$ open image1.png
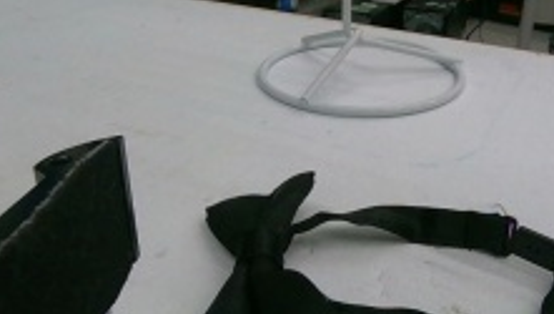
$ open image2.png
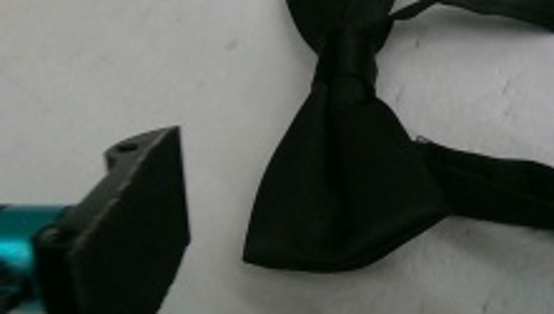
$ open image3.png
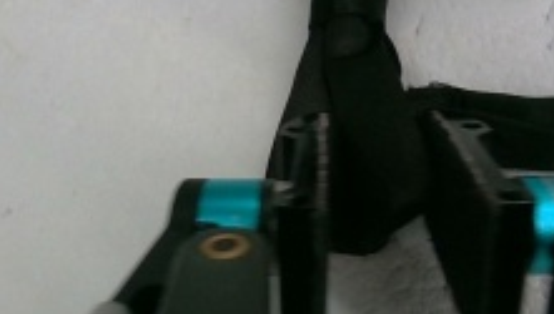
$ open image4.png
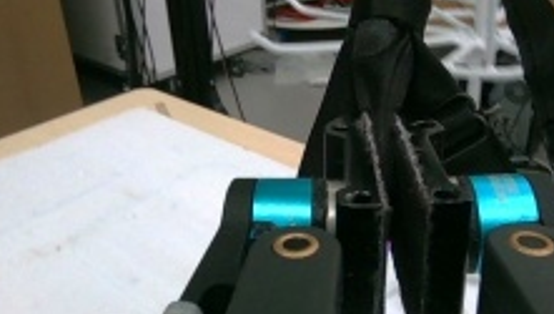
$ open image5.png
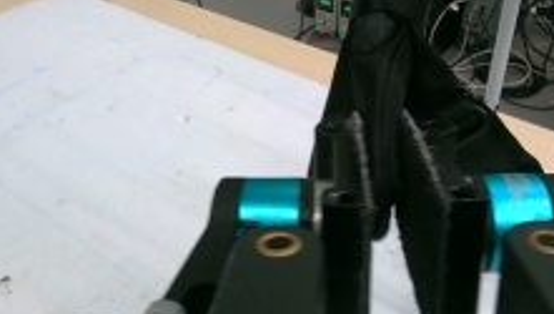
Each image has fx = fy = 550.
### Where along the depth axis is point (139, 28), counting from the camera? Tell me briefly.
Roughly 19.9 inches.

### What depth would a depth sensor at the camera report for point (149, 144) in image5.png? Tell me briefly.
Approximately 14.8 inches.

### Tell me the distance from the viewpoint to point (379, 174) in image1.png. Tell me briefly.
9.9 inches or so.

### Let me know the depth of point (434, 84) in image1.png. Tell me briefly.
Depth: 13.6 inches.

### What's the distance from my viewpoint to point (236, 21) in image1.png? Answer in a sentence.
I'd estimate 19.3 inches.

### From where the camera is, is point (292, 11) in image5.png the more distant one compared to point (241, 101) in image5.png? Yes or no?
yes

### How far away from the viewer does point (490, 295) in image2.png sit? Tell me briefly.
4.7 inches.

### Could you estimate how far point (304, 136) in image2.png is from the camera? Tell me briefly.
Around 5.3 inches.

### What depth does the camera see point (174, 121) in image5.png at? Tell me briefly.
Roughly 15.5 inches.

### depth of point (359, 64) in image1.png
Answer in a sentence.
It's about 15.1 inches away.

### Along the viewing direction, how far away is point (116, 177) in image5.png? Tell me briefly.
13.9 inches, roughly.

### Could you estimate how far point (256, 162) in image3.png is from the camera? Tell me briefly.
Depth: 4.9 inches.

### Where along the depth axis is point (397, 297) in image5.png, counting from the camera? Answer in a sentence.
I'd estimate 10.6 inches.

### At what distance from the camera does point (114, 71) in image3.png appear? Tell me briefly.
Estimated at 5.7 inches.

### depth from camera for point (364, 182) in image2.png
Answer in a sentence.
It's roughly 4.7 inches from the lens.

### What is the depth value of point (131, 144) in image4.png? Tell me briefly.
Estimated at 24.5 inches.

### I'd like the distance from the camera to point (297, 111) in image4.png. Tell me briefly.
Somewhere near 88.7 inches.

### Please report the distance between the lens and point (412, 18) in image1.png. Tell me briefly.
Depth: 68.2 inches.

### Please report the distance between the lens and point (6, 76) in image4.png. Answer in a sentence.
I'd say 74.8 inches.

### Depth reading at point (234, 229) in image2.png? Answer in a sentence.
It's 5.5 inches away.

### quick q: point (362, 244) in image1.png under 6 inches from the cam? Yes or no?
no

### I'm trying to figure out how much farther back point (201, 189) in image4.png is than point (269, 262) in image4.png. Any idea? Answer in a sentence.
Point (201, 189) in image4.png is 18.1 inches farther back.

